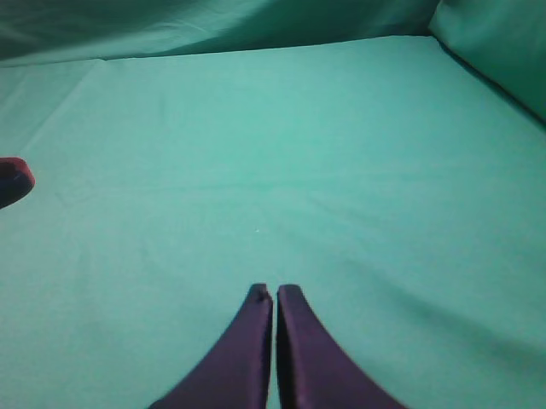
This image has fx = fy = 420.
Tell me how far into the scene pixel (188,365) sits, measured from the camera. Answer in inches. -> about 9.5 in
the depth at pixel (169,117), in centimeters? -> about 49.9 cm
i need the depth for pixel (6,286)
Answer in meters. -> about 0.301 m
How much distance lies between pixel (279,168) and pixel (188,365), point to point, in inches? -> about 8.0 in
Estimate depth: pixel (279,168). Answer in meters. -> about 0.394 m
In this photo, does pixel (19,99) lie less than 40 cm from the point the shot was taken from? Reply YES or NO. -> NO
